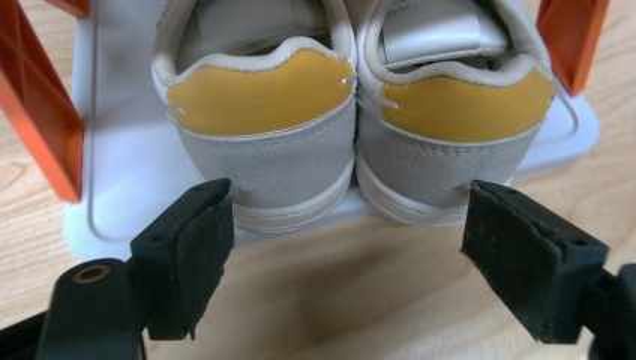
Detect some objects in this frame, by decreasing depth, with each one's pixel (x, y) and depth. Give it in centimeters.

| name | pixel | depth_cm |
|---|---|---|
| white plastic shoe rack | [137, 164] | 14.4 |
| gray and yellow shoe | [453, 93] | 9.0 |
| gray and yellow shoe | [258, 95] | 9.0 |

